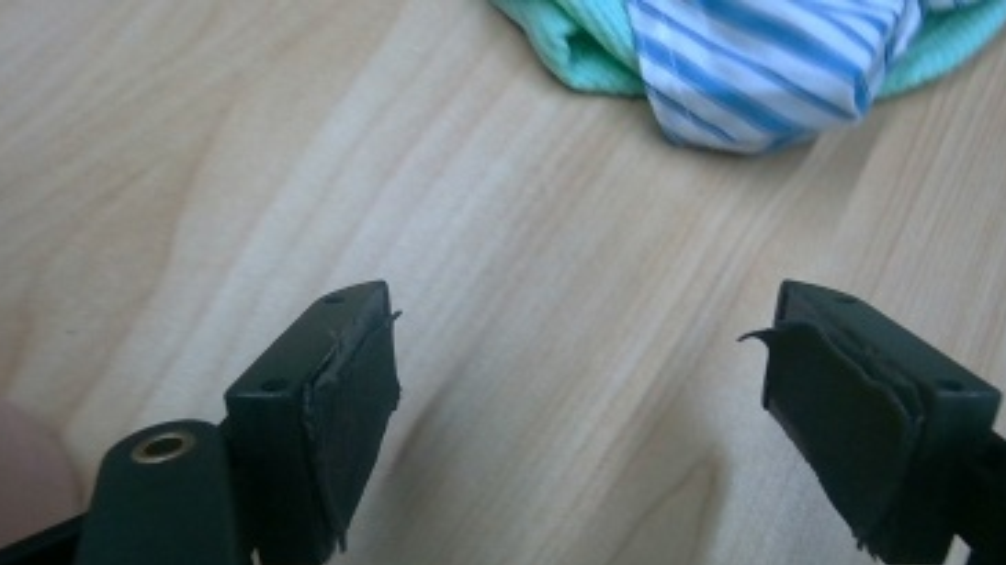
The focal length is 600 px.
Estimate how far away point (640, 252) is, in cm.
13.2
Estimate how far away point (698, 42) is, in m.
0.13
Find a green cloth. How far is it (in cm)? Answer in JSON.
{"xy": [577, 31], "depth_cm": 15.0}
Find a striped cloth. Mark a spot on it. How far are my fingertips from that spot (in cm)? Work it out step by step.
Where the fingertips would meet: pixel (593, 341), depth ≈ 11.2 cm
Striped cloth: pixel (764, 70), depth ≈ 12.8 cm
Forward = object depth − fingertip depth = 12.8 − 11.2 = 1.6 cm
Right of the fingertips ≈ 3.8 cm
Down from the fingertips ≈ -5.8 cm
Straight-line distance = √(forward² + right² + down²) = √(1.6² + 3.8² + (-5.8)²) = 7.1 cm
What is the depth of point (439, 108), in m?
0.14
